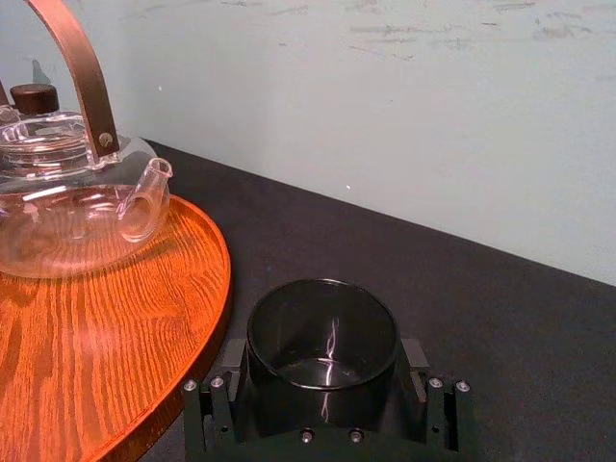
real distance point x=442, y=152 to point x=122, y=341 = 286 mm
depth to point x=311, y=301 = 194 mm
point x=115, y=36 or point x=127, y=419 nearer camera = Point x=127, y=419
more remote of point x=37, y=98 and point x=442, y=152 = Point x=442, y=152
